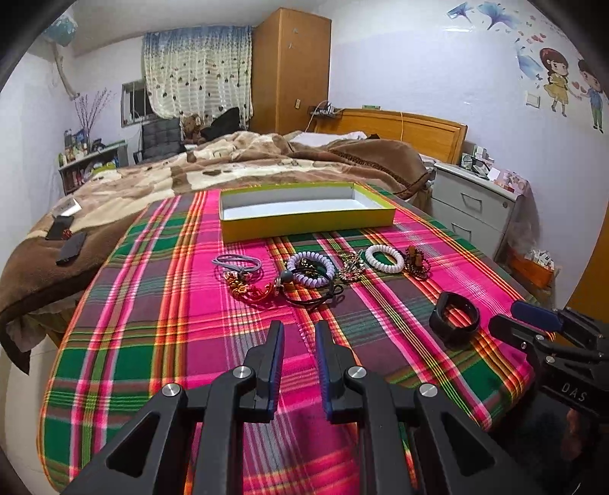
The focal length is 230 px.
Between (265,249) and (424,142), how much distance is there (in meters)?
1.41

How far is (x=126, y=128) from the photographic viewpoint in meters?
1.68

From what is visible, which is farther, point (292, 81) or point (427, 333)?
point (292, 81)

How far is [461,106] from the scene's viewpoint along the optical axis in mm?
907

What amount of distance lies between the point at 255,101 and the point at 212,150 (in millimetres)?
1354

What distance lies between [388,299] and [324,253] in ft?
0.34

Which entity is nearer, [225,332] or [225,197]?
[225,332]

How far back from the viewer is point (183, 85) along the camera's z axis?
68.43 inches

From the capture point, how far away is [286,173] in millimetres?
870

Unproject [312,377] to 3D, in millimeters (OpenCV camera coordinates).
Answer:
(7, 79, 153)

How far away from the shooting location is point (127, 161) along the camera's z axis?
1.76 m

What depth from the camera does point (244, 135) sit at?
1.38 m

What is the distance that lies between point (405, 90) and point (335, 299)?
5.738ft

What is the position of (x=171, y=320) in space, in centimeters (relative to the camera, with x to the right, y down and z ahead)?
(-11.9, 5.0, 18.7)

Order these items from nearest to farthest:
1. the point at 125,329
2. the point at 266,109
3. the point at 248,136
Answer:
the point at 125,329
the point at 248,136
the point at 266,109

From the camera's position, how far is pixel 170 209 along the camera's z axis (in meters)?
0.41

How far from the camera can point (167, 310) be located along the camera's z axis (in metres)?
0.20
